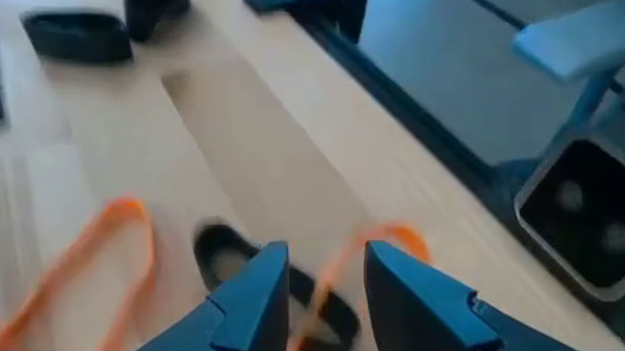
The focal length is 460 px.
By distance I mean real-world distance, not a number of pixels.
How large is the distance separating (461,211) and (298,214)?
0.065 meters

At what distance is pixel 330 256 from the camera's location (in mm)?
163

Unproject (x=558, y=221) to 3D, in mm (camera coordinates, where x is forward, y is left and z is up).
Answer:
(156, -82, -15)

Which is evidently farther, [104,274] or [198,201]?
[198,201]

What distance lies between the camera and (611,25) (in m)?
0.664

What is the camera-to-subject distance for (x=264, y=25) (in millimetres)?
270

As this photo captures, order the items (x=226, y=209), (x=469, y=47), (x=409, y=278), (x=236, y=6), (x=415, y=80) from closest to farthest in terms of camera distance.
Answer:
1. (x=409, y=278)
2. (x=226, y=209)
3. (x=236, y=6)
4. (x=415, y=80)
5. (x=469, y=47)

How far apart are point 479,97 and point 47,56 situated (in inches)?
63.12

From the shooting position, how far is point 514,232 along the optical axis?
6.91 inches

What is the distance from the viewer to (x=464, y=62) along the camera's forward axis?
1.806 meters

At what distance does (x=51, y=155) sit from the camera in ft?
0.605

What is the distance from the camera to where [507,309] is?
6.07 inches

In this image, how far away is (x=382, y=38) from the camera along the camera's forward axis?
1.882 m

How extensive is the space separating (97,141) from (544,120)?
1653mm

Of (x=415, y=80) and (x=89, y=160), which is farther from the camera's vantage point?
(x=415, y=80)

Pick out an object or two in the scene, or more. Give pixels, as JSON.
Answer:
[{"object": "black band", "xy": [229, 254]}]

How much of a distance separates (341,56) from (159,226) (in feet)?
0.467

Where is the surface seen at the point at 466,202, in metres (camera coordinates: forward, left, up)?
(0.186, -0.062, -0.011)
